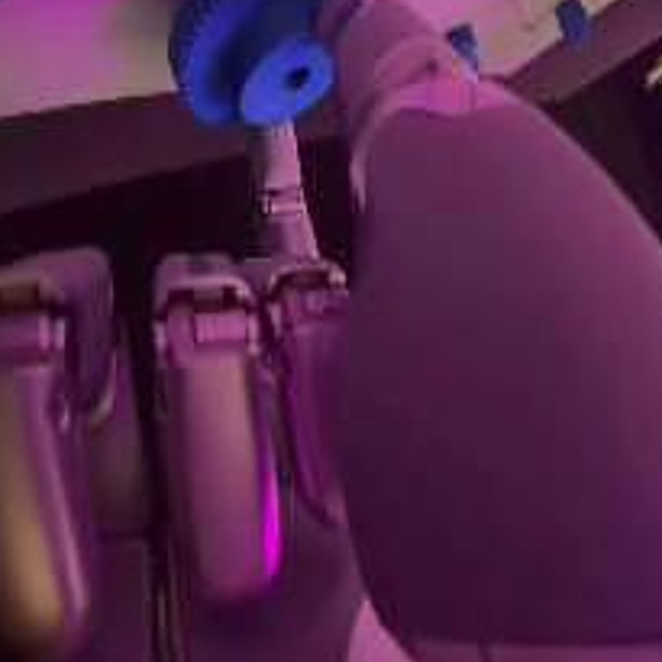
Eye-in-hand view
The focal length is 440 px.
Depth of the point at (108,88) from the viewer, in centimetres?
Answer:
13.1 centimetres
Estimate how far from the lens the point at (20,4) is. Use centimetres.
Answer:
7.9 centimetres
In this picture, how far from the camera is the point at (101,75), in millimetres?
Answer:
122 millimetres
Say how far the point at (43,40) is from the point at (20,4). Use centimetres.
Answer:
1.6 centimetres
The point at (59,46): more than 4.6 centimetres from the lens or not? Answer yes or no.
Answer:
yes
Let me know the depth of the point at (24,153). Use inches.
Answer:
5.7 inches
